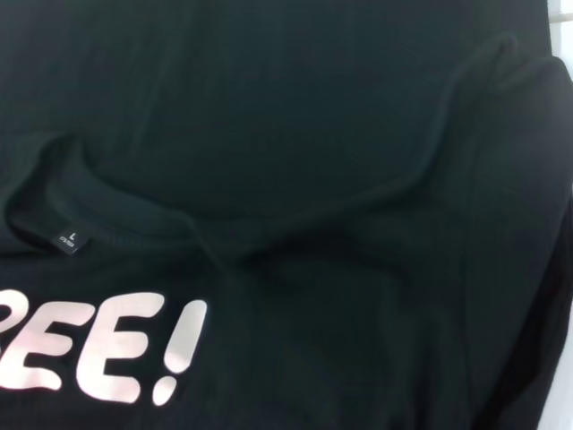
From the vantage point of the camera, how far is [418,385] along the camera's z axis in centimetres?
22.2

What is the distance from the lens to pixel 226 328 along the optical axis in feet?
0.847

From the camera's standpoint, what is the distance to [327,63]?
31.5cm

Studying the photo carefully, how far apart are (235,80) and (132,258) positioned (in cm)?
12.4

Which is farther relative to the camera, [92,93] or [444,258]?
[92,93]

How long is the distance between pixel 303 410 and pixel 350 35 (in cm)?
21.0

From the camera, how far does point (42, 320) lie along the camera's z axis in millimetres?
297

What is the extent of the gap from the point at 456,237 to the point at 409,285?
31mm

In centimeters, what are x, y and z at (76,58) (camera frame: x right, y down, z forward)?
(-15.7, -11.5, 39.8)

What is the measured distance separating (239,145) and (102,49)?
0.156 m

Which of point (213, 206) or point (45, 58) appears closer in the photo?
point (213, 206)

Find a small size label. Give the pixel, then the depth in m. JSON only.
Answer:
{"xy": [68, 240], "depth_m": 0.318}

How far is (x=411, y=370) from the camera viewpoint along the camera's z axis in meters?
0.224

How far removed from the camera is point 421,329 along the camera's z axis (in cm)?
23.2

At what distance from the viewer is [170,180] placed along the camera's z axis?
0.314m

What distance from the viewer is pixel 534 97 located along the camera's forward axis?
0.266 m

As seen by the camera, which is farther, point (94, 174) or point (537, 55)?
point (94, 174)

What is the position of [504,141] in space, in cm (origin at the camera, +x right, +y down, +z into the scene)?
(10.2, -3.6, 26.2)
